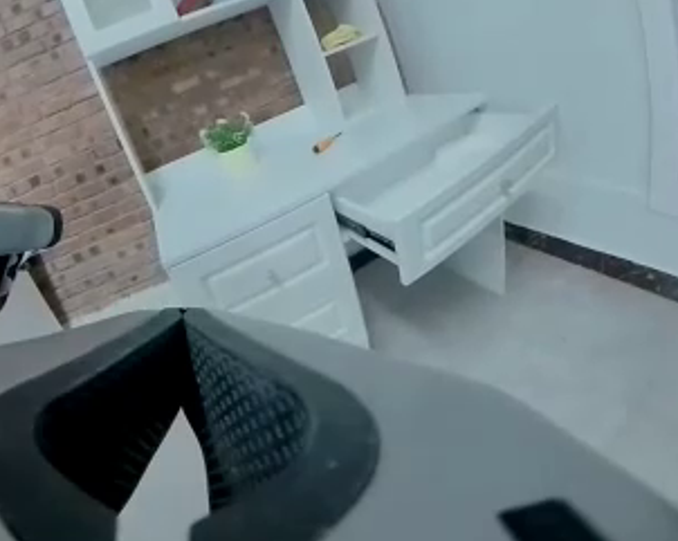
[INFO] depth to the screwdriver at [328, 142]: 99.3 cm
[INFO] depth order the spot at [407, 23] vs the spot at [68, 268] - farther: the spot at [407, 23]
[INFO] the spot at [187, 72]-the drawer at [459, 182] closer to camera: the drawer at [459, 182]
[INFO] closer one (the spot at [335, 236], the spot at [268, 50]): the spot at [335, 236]
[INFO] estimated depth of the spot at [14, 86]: 67.2 cm
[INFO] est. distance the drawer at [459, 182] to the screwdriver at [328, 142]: 45.3 cm
